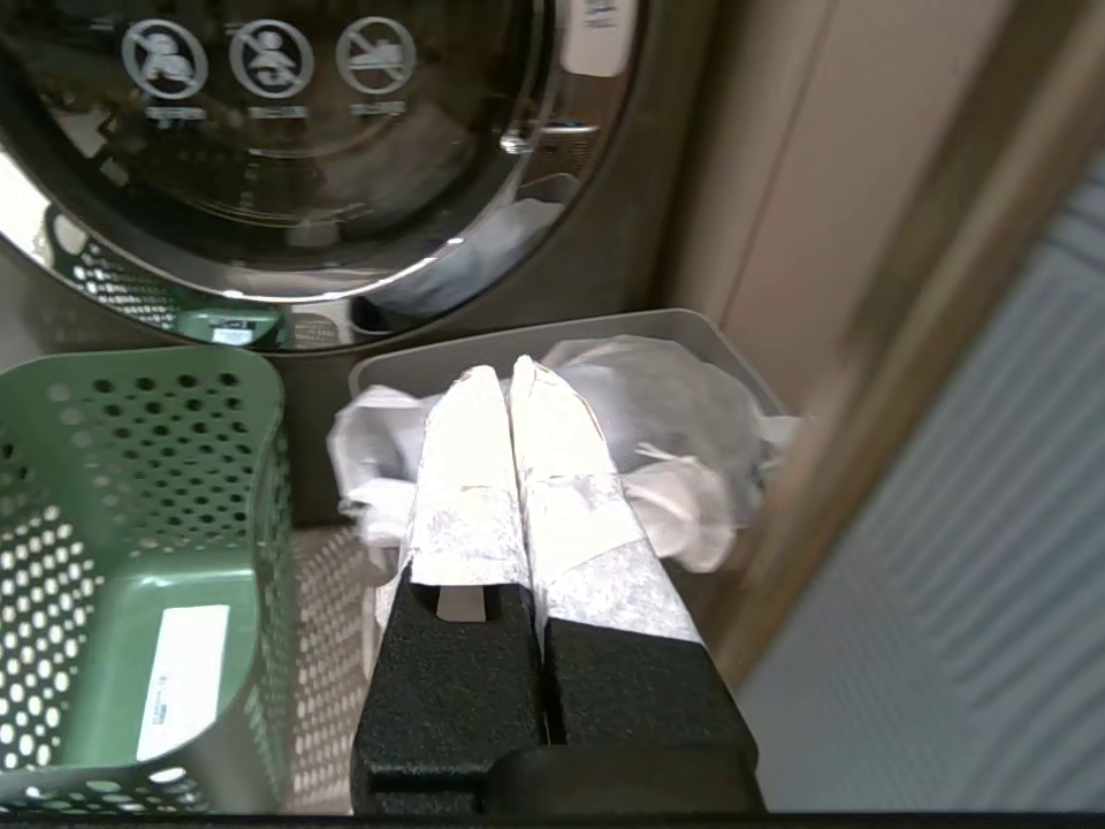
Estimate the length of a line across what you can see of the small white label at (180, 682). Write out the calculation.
Real span ~ 7.3 cm
Opposite edges: (150, 677), (217, 689)
Span in pixels = sqrt((217 - 150)**2 + (689 - 677)**2) = 68 px
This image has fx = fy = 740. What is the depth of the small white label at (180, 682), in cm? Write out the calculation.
Depth = focal length * real span / span in pixels = 740 * 7.3 / 68 = 79.4 cm
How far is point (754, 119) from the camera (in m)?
0.60
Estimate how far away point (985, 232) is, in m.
0.28
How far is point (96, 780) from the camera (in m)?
0.45
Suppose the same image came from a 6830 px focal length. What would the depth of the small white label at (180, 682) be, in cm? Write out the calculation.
Depth = focal length * real span / span in pixels = 6830 * 7.3 / 68 = 733.2 cm
